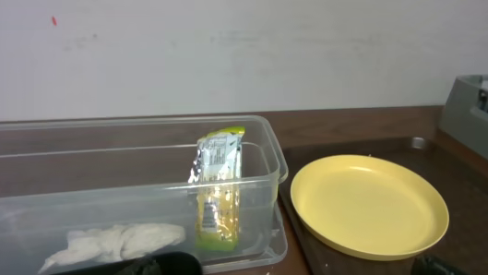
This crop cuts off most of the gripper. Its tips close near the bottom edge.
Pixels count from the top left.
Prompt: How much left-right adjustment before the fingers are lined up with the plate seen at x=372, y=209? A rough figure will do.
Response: Right 11cm.

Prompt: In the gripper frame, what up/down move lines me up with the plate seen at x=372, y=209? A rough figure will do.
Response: Down 14cm.

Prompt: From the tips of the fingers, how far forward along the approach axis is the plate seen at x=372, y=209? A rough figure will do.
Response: 23cm.

